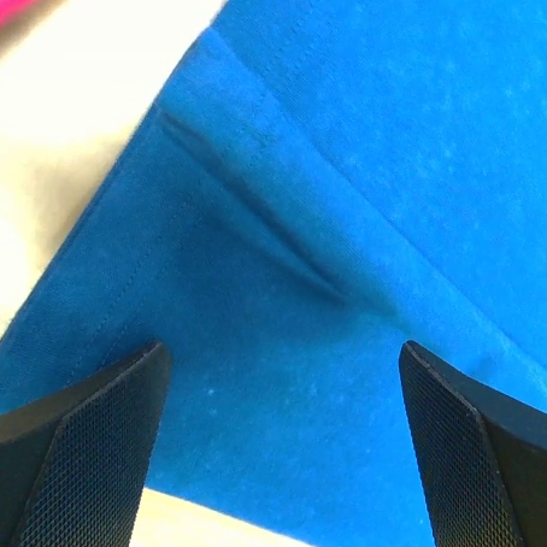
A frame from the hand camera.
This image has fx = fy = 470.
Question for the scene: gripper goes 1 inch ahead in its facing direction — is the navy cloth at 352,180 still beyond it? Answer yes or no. yes
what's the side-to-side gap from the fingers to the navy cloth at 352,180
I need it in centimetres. right: 2.3 centimetres
